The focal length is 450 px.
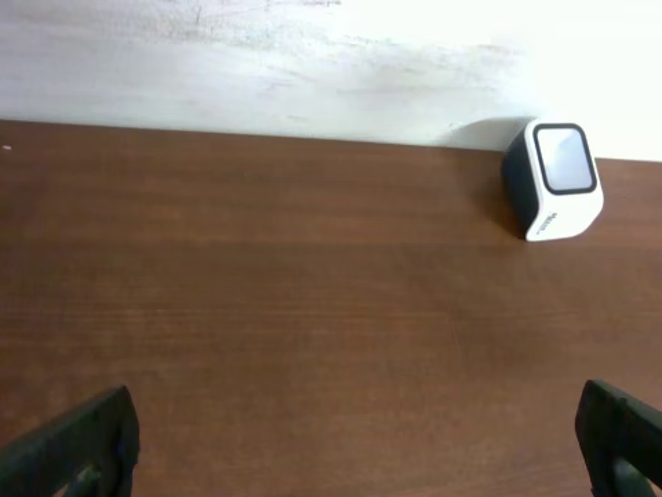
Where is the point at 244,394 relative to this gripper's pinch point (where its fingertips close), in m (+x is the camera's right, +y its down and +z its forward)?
(-0.079, 0.092, 0.296)

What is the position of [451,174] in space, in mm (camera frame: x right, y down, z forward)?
(153, -93, 559)

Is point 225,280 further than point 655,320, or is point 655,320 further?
point 655,320

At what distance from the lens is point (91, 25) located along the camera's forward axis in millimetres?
423

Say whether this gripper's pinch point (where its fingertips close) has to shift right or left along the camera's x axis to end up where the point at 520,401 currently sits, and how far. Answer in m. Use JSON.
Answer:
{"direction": "right", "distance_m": 0.179}

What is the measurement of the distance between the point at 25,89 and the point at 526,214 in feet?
1.82

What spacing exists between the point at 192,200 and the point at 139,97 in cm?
12.7

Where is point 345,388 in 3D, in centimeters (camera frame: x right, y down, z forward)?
(1.4, 12.7, 40.6)

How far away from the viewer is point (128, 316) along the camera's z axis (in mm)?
412

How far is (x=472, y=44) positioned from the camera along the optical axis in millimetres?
455

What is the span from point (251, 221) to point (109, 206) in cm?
14.1

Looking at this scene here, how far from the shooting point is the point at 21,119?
508 mm

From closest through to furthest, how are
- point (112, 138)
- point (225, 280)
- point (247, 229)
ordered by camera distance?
point (225, 280)
point (247, 229)
point (112, 138)

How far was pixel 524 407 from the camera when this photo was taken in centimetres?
41.9

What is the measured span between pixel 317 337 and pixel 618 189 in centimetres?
47.3

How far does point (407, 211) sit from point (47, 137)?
1.313 ft

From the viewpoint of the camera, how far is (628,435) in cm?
6.9

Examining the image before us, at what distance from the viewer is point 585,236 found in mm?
541

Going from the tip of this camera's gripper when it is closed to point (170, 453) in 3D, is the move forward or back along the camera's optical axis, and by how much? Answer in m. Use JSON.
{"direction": "forward", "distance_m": 0.266}

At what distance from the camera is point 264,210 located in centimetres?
49.0

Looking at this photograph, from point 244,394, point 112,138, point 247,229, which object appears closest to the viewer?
point 244,394

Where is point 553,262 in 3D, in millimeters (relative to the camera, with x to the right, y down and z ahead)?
(264, 17, 512)

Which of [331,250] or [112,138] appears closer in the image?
[331,250]

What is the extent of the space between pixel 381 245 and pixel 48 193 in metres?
0.34

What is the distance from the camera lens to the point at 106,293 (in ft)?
1.38

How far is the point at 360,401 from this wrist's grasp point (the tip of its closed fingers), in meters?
0.33

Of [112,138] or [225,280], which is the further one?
[112,138]
